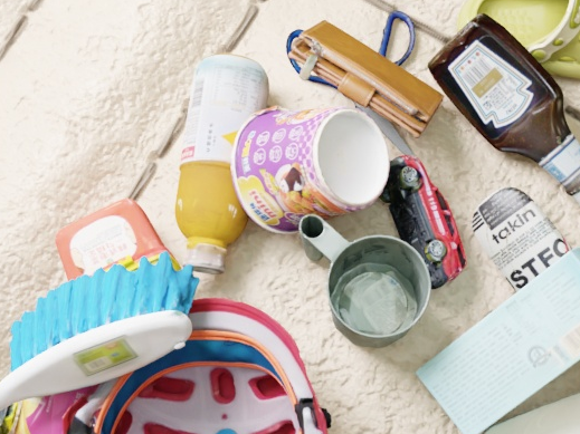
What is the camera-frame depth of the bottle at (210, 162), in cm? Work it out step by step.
Edges: (236, 54), (199, 271)
Real span across the line of sight ≈ 19.2 cm
Span in the image = √((236 − 199)² + (271 − 54)²) = 220 px
Focal length ≈ 1030 px
Distance from the camera = focal length × real span ÷ span in the image = 1030 × 19.2 ÷ 220 = 89.9 cm
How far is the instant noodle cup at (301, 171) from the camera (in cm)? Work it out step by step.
Edges: (232, 170), (389, 170)
Real span across the line of sight ≈ 13.2 cm
Span in the image = 389 − 232 = 157 px
Distance from the camera = focal length × real span ÷ span in the image = 1030 × 13.2 ÷ 157 = 86.6 cm
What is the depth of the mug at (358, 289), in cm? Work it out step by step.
Edges: (301, 219), (418, 321)
Real span across the line of sight ≈ 13.1 cm
Span in the image = √((418 − 301)² + (321 − 219)²) = 155 px
Distance from the camera = focal length × real span ÷ span in the image = 1030 × 13.1 ÷ 155 = 87.1 cm
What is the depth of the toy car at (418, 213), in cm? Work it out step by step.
Edges: (390, 162), (461, 271)
Real span across the line of sight ≈ 11.5 cm
Span in the image = √((461 − 390)² + (271 − 162)²) = 130 px
Distance from the camera = focal length × real span ÷ span in the image = 1030 × 11.5 ÷ 130 = 91.1 cm
